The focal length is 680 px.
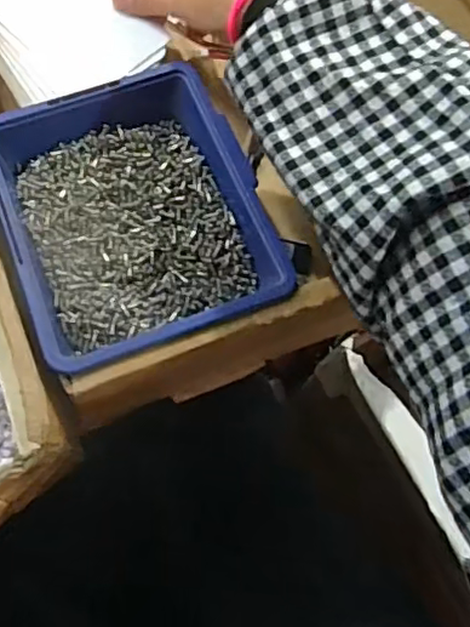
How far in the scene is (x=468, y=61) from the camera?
0.277m

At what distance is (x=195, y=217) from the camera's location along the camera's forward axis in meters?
0.350

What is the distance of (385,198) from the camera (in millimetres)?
262

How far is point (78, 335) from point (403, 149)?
0.545ft

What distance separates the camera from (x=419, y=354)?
0.271 metres

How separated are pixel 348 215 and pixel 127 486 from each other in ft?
1.154

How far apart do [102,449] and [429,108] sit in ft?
1.278

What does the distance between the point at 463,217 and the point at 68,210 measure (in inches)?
7.46

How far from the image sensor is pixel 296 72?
0.286m

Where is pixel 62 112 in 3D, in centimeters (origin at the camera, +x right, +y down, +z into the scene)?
(-9.1, -10.7, 33.8)

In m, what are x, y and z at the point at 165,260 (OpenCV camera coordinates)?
(-0.037, -0.029, 0.346)

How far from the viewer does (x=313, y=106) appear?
28.7cm

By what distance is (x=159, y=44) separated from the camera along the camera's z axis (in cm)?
38.5

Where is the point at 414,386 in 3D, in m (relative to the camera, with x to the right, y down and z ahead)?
(0.066, 0.025, 0.275)

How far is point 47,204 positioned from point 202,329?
0.347 feet

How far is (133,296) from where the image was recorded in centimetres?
33.7

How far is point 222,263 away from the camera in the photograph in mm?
341
